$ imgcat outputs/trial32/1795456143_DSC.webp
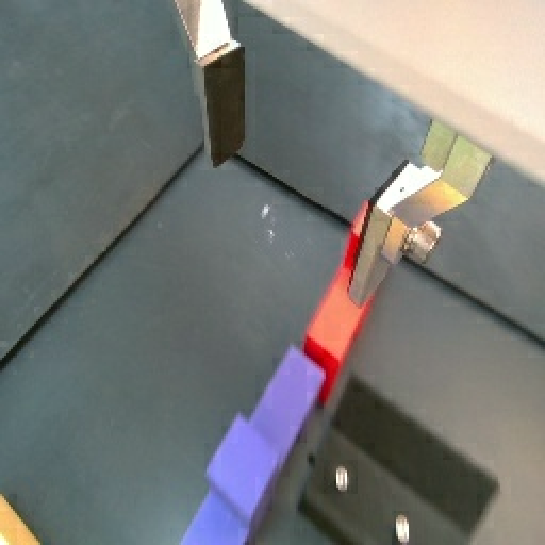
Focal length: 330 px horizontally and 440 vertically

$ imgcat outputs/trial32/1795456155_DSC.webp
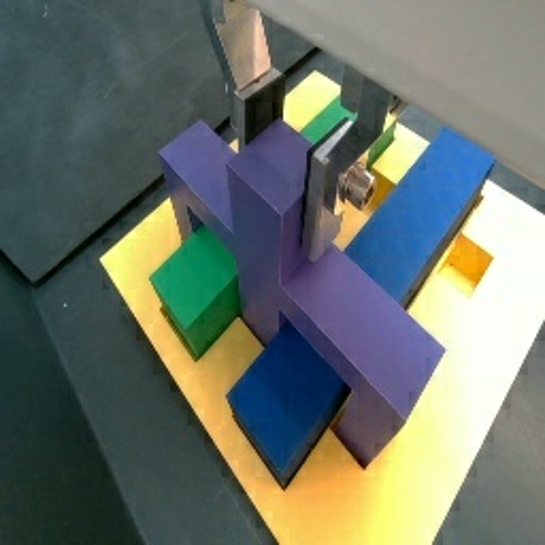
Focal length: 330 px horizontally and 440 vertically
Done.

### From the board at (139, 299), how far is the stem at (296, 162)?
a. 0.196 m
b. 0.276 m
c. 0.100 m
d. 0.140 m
d.

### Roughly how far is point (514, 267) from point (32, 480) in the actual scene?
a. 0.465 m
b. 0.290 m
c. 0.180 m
b.

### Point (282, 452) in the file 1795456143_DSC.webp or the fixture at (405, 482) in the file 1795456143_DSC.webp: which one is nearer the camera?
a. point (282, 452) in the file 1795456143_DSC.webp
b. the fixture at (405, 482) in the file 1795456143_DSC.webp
a.

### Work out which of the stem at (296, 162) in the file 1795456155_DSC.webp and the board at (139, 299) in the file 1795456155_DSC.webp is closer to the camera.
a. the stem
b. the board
a.

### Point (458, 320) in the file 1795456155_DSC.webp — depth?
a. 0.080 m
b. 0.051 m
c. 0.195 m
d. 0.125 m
c.

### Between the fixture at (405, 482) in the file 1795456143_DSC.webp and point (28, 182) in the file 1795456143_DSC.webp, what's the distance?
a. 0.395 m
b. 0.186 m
a.

